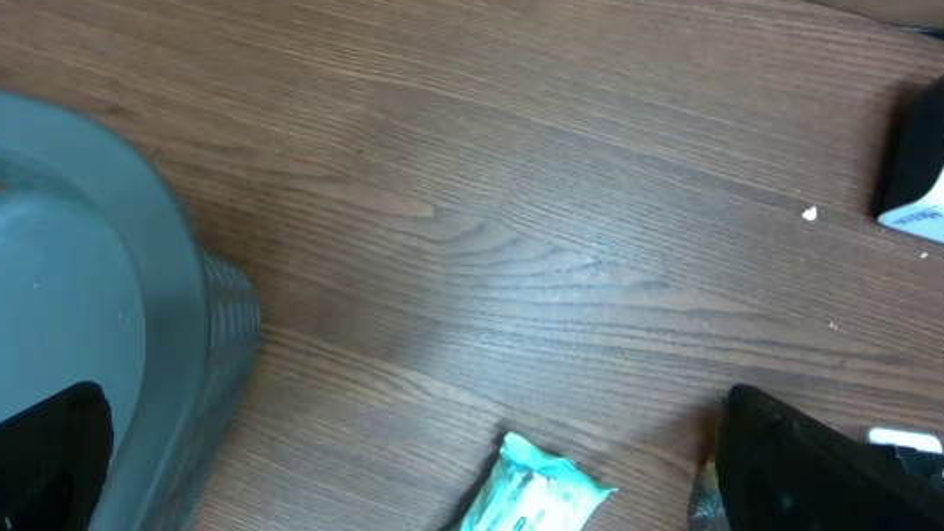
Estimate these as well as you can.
### What direction, left or right, puts the gripper in line with the teal packet @ (x=538, y=496)?
right

### How should the TCP move vertically in its camera image, up or down, to point straight at the teal packet @ (x=538, y=496)?
down

### How far away along the pointing direction is the teal packet @ (x=538, y=496) from the gripper fingertips (metres)?
0.192 m

